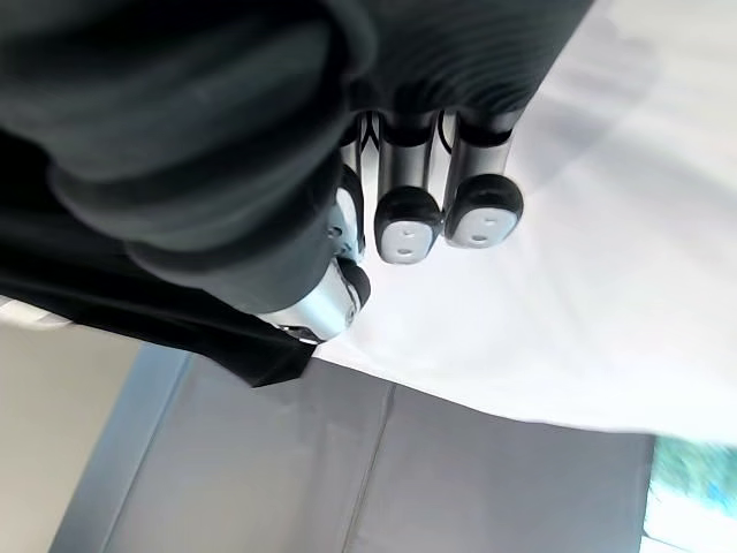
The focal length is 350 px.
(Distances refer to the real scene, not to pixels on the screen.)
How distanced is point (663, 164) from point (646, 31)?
7.0 cm

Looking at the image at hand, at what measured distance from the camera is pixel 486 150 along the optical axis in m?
0.10

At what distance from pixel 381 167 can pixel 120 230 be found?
0.08 meters

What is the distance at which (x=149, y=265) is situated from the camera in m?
0.07

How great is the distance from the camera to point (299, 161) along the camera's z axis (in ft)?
0.20

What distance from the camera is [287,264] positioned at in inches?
3.09

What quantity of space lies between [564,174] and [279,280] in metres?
0.19

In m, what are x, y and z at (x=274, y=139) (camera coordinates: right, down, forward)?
(-0.014, -0.024, 0.056)

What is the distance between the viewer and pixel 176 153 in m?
0.05

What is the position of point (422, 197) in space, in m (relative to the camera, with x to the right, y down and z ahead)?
(0.020, -0.029, 0.111)

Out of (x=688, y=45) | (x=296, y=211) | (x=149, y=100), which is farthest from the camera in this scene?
(x=688, y=45)

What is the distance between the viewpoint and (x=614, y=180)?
0.631ft

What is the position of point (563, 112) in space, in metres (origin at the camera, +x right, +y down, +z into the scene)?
(0.100, -0.087, 0.171)

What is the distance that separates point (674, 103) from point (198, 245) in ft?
0.68

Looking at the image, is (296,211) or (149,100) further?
(296,211)

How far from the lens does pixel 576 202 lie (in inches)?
8.28

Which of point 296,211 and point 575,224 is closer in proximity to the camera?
point 296,211

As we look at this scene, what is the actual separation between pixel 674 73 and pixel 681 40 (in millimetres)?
14

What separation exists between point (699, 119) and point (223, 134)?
0.687 feet

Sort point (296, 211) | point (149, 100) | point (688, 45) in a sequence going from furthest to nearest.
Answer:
1. point (688, 45)
2. point (296, 211)
3. point (149, 100)

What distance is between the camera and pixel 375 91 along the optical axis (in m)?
0.07

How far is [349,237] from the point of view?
12.8 cm

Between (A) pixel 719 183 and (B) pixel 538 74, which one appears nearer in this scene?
(B) pixel 538 74
